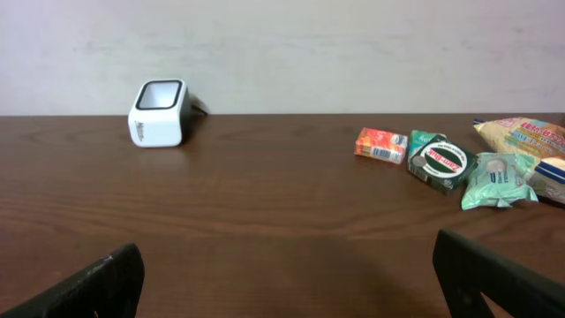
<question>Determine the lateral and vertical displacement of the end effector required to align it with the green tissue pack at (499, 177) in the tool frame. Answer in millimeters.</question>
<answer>It's 264 millimeters to the right and 94 millimeters down in the gripper's frame.</answer>
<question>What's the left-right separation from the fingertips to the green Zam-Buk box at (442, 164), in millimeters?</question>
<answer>My estimate is 215 millimeters to the right.</answer>
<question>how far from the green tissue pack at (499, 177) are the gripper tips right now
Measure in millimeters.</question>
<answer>Looks like 364 millimeters.</answer>
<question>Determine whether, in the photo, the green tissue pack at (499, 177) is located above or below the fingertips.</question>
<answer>The green tissue pack at (499, 177) appears above the fingertips in the photo.</answer>
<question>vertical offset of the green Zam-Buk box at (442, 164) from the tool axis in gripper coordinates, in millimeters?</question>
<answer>Shift 95 millimeters down.</answer>
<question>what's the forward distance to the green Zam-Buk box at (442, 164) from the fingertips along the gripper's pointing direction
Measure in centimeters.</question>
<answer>Roughly 27.1 centimeters.</answer>
